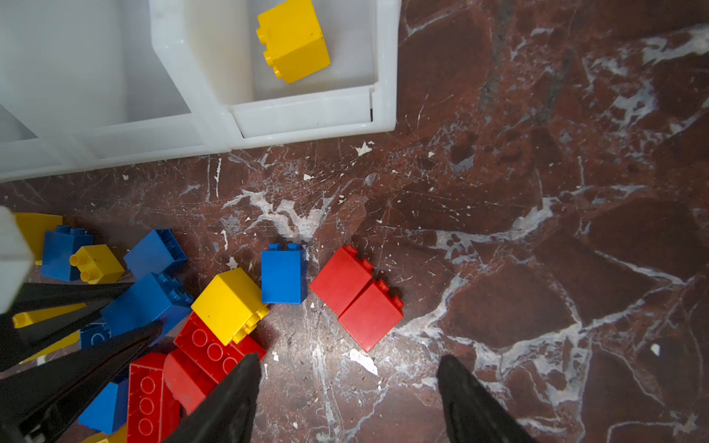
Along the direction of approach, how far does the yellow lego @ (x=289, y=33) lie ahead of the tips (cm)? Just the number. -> 14.2
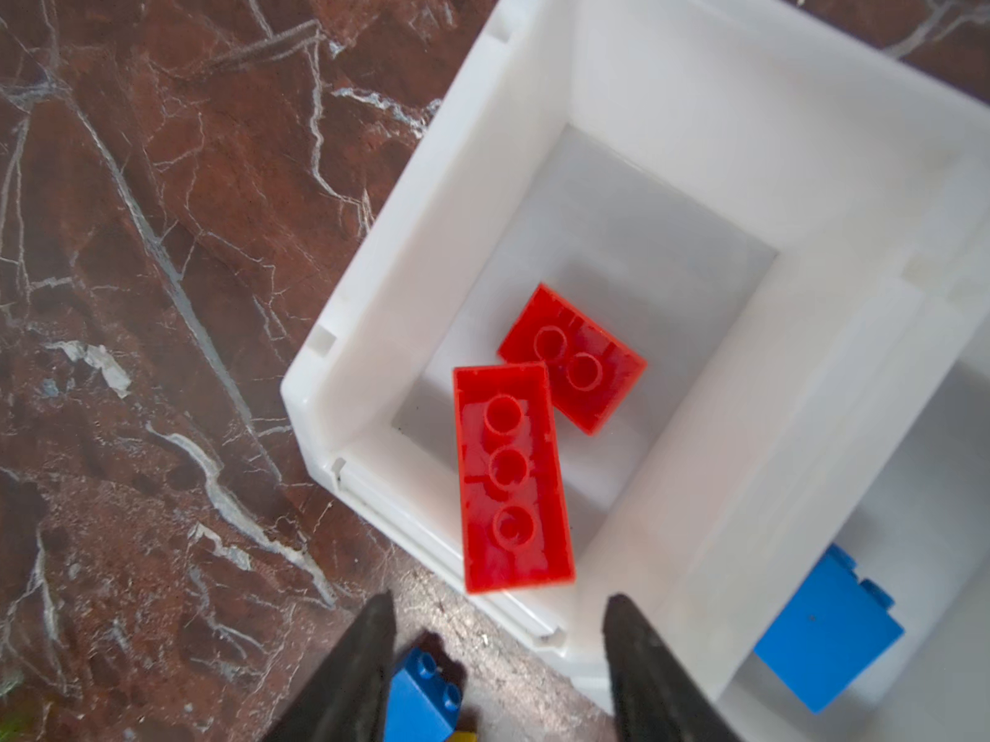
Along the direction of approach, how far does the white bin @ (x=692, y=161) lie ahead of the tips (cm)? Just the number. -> 10.2
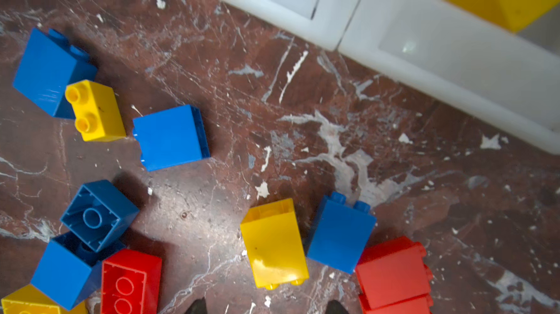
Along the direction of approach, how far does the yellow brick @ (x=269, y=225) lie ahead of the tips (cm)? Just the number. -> 3.4
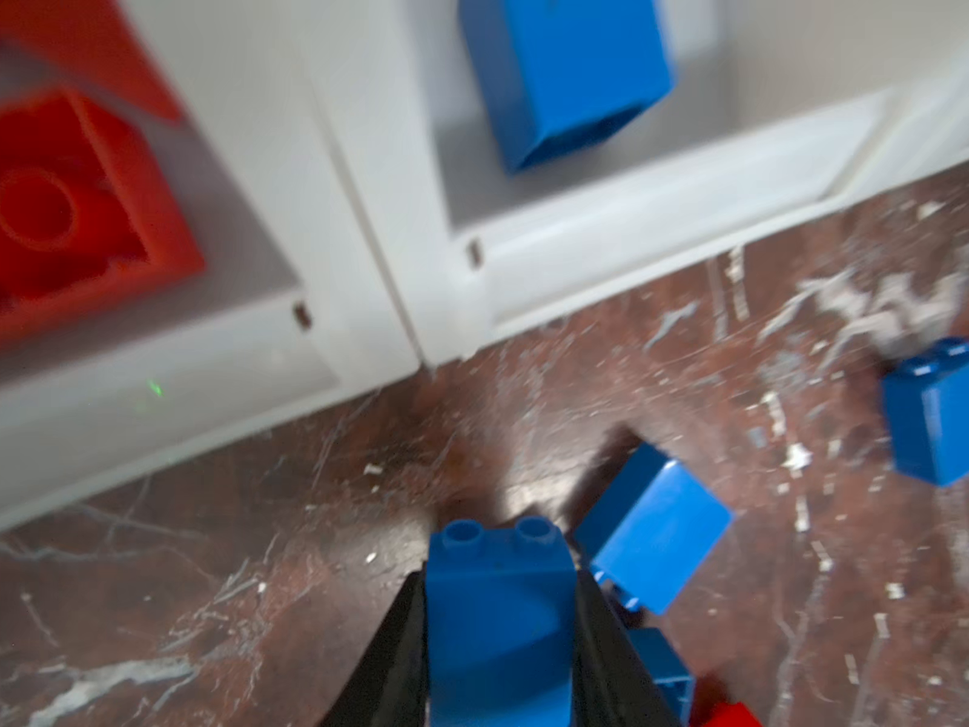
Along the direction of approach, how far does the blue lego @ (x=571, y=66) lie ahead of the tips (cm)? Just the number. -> 3.3
